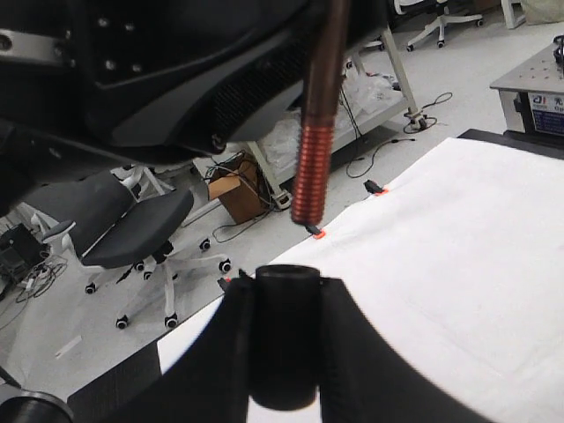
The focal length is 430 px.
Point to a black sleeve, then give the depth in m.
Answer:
(282, 344), 0.105 m

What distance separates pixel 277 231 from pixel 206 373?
226.7 cm

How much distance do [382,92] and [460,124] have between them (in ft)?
1.599

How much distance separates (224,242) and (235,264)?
0.984 feet

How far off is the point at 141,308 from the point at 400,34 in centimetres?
361.4

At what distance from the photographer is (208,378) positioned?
2.97 inches

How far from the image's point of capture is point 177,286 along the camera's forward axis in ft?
7.624

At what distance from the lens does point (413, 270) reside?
541mm

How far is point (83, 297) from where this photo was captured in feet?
9.198

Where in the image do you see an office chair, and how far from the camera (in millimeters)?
(132,238), 2026 millimeters

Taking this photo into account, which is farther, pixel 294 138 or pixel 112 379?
pixel 294 138

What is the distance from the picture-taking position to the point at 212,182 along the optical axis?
2.594 meters

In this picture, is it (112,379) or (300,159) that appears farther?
(112,379)

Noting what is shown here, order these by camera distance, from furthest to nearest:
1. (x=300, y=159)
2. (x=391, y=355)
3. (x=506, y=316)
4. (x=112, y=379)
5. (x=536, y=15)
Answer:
(x=536, y=15) → (x=112, y=379) → (x=506, y=316) → (x=300, y=159) → (x=391, y=355)

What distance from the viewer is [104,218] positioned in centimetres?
227.8

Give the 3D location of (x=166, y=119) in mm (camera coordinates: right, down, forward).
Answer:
(-32, -19, 113)

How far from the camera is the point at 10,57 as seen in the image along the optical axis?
101 millimetres

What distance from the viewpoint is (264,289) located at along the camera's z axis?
0.107m

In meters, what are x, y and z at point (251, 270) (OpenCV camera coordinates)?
(-0.172, 0.389, 2.143)
